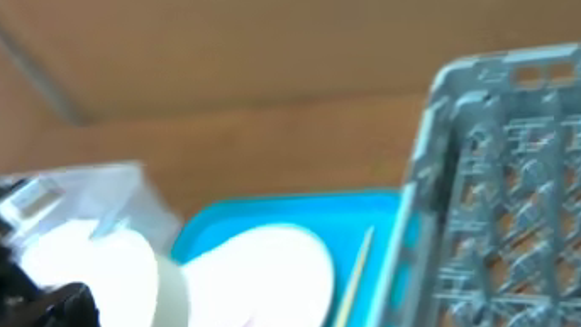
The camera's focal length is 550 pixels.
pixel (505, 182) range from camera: 20.7 in.
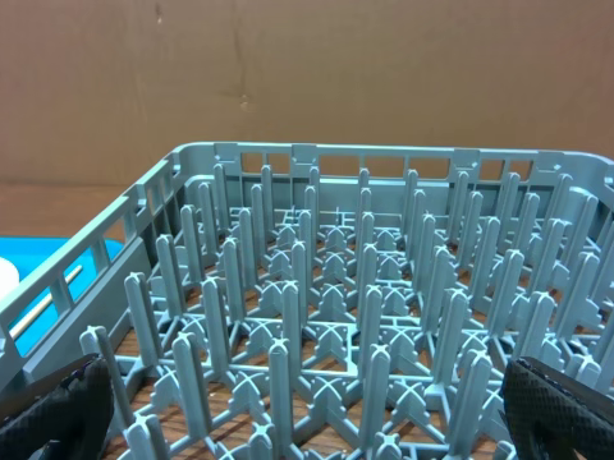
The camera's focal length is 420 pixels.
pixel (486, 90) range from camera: 20.9 in.
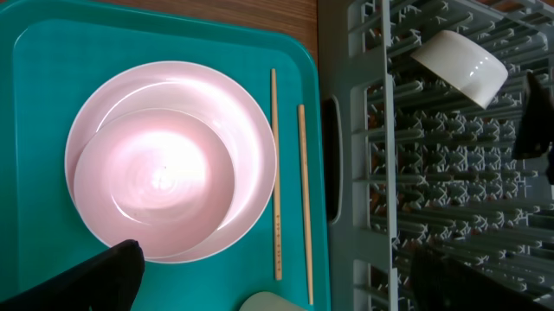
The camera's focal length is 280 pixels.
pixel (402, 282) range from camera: 15.2 in.
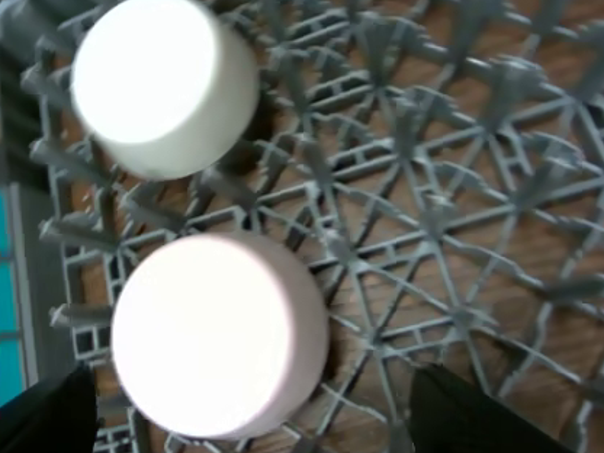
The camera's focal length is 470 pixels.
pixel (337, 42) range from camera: 12.9 in.
